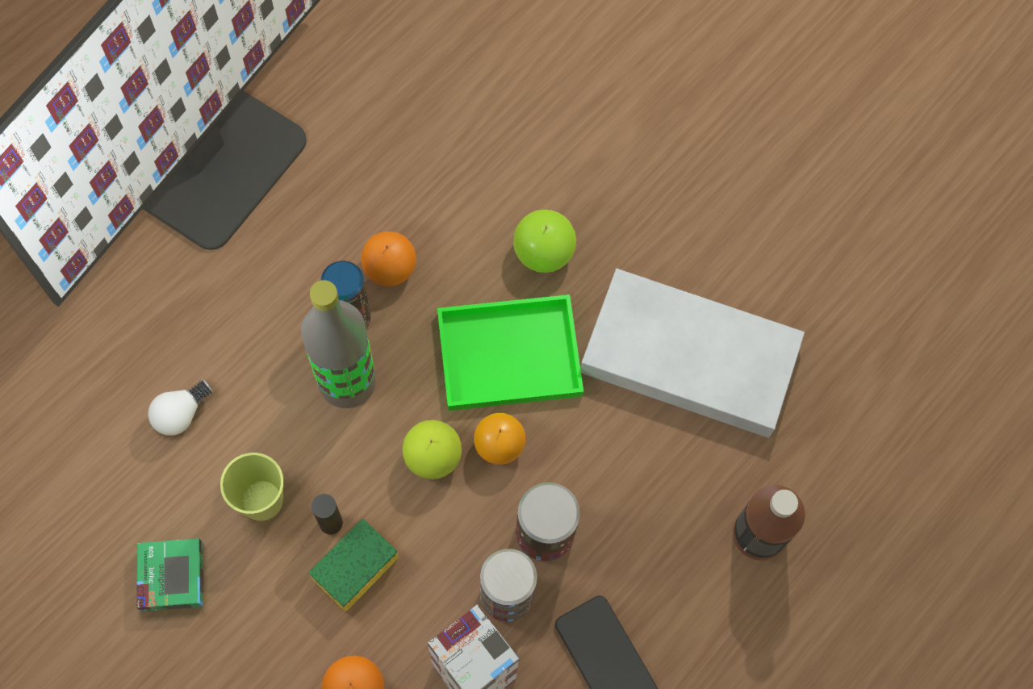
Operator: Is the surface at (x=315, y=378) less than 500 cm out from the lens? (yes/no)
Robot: Yes.
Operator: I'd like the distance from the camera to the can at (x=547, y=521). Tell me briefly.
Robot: The camera is 171 cm from the can at (x=547, y=521).
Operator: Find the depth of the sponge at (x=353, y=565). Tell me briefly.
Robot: Looks like 176 cm.
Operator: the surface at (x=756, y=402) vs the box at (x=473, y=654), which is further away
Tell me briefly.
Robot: The surface at (x=756, y=402) is further away.
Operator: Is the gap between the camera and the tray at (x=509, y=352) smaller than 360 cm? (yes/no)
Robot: Yes.
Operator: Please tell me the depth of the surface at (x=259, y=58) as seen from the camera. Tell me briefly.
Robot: About 191 cm from the camera.
